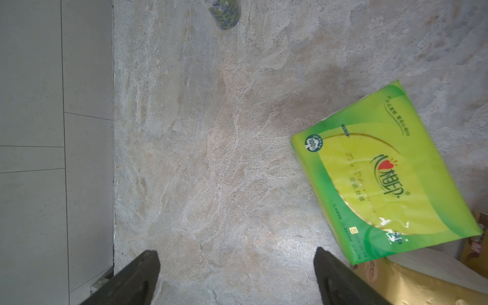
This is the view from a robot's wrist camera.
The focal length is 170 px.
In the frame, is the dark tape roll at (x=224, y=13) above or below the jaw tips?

The dark tape roll at (x=224, y=13) appears above the jaw tips in the frame.

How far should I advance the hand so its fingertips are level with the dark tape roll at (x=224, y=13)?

That'd be 0.212 metres.

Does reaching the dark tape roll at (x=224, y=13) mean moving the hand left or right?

The dark tape roll at (x=224, y=13)? left.

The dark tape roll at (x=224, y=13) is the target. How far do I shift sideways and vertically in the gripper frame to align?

It's 0.018 metres to the left and 0.146 metres up.

